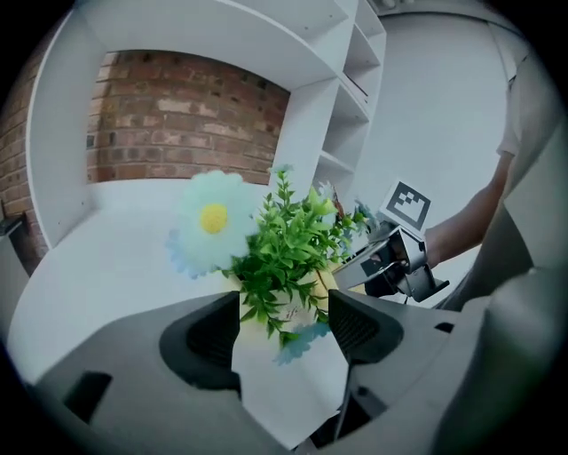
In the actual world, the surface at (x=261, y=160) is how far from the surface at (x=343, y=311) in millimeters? In the real scene, the surface at (x=261, y=160) and the surface at (x=343, y=311) are separated by 656 mm, point to point.
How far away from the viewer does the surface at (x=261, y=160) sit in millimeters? The depth of the surface at (x=261, y=160) is 594 mm.
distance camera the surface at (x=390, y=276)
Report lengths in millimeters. Measured from the camera, the surface at (x=390, y=276) is 155 mm away.
